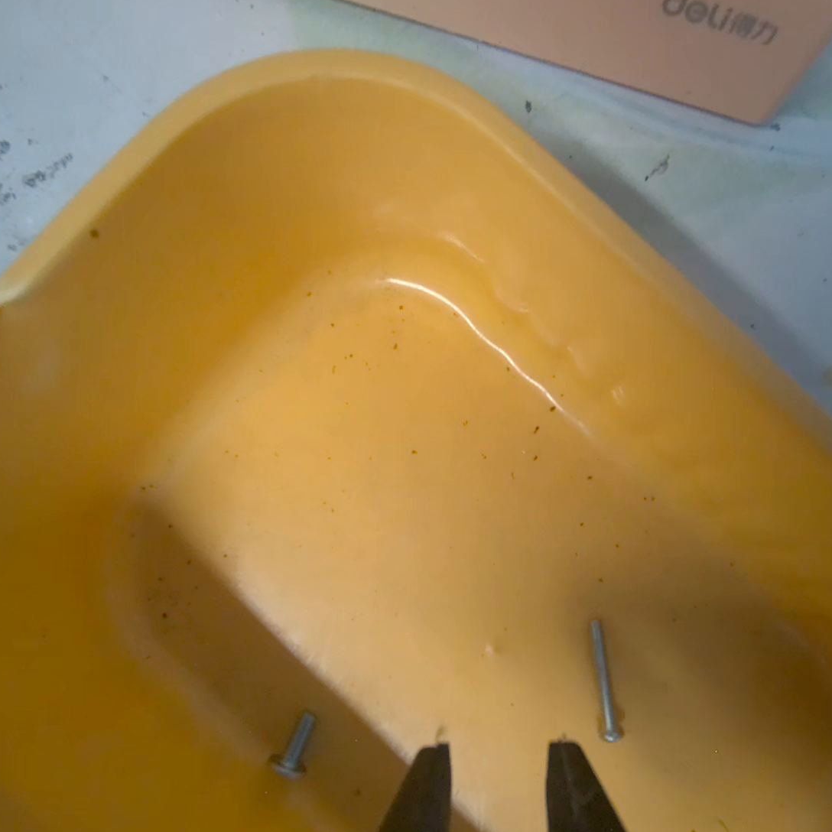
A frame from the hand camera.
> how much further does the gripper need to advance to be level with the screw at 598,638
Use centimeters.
6.0 cm
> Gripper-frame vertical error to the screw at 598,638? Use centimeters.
Down: 2.7 cm
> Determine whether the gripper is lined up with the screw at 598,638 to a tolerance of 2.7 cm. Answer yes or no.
No
